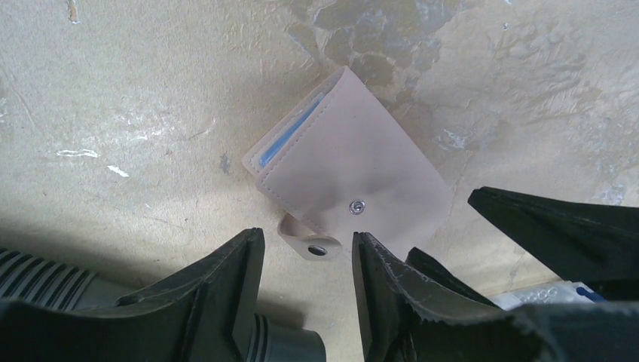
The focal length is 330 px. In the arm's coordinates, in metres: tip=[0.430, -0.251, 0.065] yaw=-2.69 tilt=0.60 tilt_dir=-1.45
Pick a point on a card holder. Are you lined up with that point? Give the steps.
Card holder: pixel (353, 181)
Where the gripper would land, going straight down: (300, 219)
Gap right in the picture ≈ 0.029 m
Gap up in the picture ≈ 0.018 m
Picture right, in the arm's axes = (cos(yaw), sin(yaw)) = (cos(-2.69), sin(-2.69)) = (-0.900, -0.436)
Picture up, in the arm's axes = (-sin(yaw), cos(yaw)) = (0.436, -0.900)
Move = gap right × picture right + gap up × picture up = 0.029 × (-0.900, -0.436) + 0.018 × (0.436, -0.900) = (-0.018, -0.029) m
Goal = tip + move = (0.430, -0.251) + (-0.018, -0.029) = (0.412, -0.280) m
Distance to move = √((-0.018)² + (-0.029)²) = 0.034 m
Lined up (within 0.02 m)? 0.034 ≥ 0.02, so no
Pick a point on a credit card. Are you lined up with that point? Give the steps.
Credit card: pixel (278, 145)
Where the gripper would land, going straight down: (300, 219)
Gap right in the picture ≈ -0.009 m
Gap up in the picture ≈ 0.036 m
Picture right, in the arm's axes = (cos(yaw), sin(yaw)) = (cos(-2.69), sin(-2.69)) = (-0.900, -0.436)
Picture up, in the arm's axes = (-sin(yaw), cos(yaw)) = (0.436, -0.900)
Move = gap right × picture right + gap up × picture up = -0.009 × (-0.900, -0.436) + 0.036 × (0.436, -0.900) = (0.024, -0.028) m
Goal = tip + move = (0.430, -0.251) + (0.024, -0.028) = (0.454, -0.279) m
Distance to move = √(0.024² + (-0.028)²) = 0.037 m
Lined up (within 0.02 m)? 0.037 ≥ 0.02, so no
